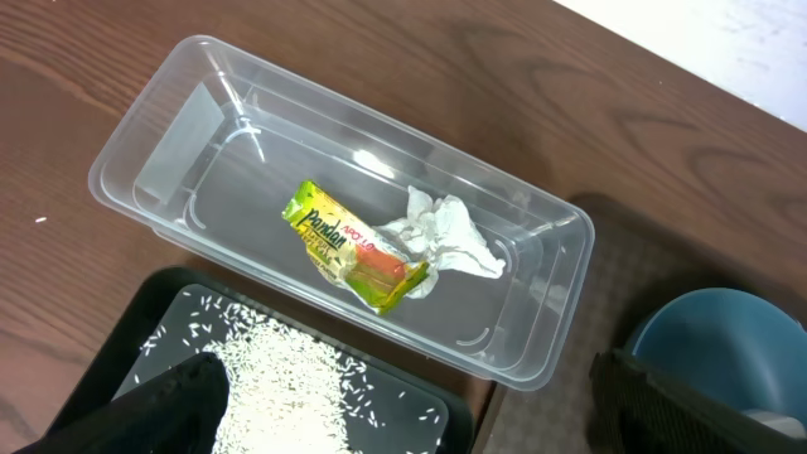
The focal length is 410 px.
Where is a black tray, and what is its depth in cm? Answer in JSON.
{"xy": [121, 361], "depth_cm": 30.8}
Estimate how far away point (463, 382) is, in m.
0.35
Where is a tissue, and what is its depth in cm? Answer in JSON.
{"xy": [441, 240], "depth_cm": 34.0}
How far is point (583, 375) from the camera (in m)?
0.37
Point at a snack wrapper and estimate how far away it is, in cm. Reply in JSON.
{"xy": [359, 262], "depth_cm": 33.5}
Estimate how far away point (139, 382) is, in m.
0.32
